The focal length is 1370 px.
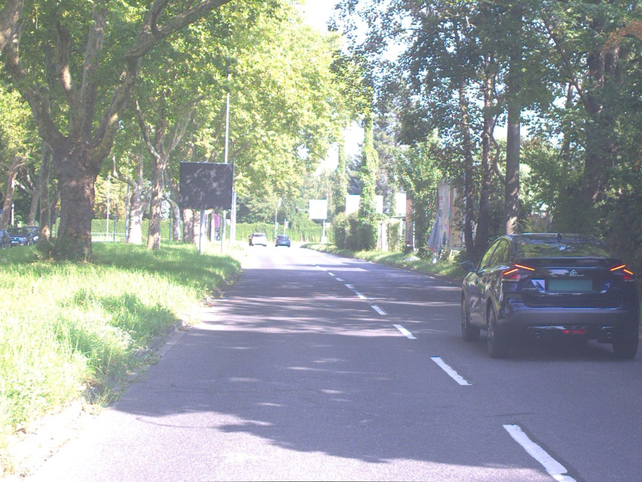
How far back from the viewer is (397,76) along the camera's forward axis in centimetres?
4755

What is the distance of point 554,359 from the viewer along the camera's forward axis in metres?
17.2

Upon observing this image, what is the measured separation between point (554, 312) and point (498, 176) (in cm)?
2765

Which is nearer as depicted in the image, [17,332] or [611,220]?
[17,332]

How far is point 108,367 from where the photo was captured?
12955 mm

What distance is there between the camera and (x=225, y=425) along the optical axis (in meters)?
11.2

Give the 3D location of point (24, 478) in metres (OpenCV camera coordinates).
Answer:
(-1.83, 1.45, 8.47)

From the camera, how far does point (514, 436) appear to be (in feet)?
35.4

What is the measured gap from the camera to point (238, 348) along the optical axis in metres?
18.3

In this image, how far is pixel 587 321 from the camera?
15.5 metres

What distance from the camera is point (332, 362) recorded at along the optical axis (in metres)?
16.5

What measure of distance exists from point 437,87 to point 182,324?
2738cm

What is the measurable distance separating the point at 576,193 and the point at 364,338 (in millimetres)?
13582

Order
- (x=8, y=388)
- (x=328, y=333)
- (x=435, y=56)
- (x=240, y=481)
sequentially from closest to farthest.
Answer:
(x=240, y=481), (x=8, y=388), (x=328, y=333), (x=435, y=56)

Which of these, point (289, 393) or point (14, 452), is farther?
point (289, 393)

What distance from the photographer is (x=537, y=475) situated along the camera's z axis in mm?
9199

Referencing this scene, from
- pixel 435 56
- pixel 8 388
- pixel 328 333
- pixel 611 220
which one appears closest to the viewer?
pixel 8 388

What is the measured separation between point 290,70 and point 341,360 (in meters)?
37.4

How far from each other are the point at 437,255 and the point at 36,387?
4955cm

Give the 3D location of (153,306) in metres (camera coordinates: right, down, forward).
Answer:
(-2.42, 0.95, 19.91)

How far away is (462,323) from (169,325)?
631 centimetres

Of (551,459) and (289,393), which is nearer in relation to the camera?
(551,459)

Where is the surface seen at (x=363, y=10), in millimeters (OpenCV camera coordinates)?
(1391, -7547, 45269)
